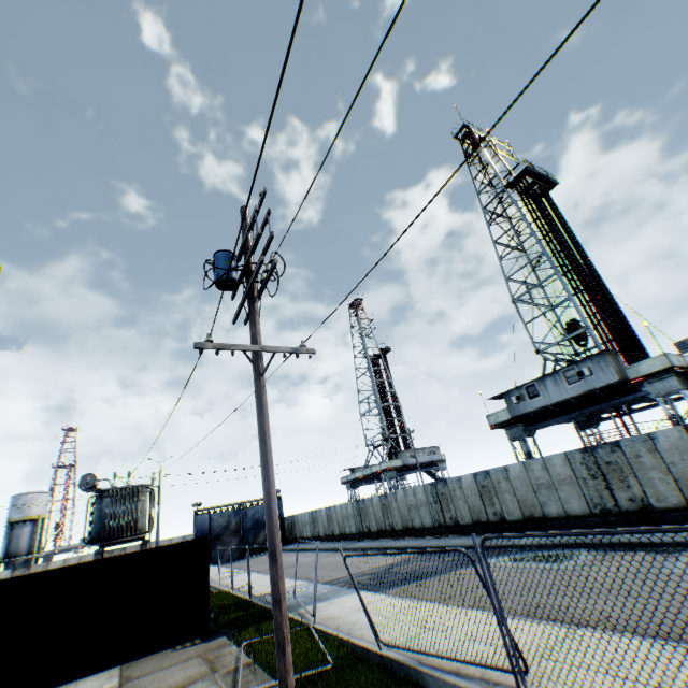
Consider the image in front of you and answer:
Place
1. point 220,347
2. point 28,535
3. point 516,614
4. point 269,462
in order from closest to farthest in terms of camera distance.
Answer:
point 269,462 < point 220,347 < point 516,614 < point 28,535

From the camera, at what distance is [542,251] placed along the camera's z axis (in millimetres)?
26453

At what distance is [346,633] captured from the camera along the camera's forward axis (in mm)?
9203

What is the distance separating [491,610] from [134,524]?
19397mm

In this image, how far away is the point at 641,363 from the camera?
18.6 m

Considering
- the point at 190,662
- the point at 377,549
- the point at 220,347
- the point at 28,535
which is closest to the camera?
the point at 220,347

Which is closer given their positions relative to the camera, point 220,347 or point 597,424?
point 220,347

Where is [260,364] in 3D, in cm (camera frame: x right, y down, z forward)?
(-158, 40, 653)

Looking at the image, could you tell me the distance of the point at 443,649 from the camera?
23.5ft

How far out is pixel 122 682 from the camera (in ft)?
29.9

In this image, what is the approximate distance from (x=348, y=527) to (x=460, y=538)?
15.8m

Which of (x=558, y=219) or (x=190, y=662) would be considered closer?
(x=190, y=662)

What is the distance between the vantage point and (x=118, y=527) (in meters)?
19.4

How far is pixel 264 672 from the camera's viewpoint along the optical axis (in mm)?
7867

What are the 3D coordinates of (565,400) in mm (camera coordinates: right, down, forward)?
(13330, 3389, 20656)

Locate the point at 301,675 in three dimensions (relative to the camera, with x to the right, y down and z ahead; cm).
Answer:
(-89, 693, 719)

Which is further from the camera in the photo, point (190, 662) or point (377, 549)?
point (377, 549)

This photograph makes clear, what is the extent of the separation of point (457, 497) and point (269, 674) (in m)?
17.9

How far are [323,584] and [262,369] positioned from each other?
1438 centimetres

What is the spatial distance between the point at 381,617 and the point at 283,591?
675cm

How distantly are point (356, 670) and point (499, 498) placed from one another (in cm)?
1596

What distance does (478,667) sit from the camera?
623cm

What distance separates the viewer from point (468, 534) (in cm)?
2152
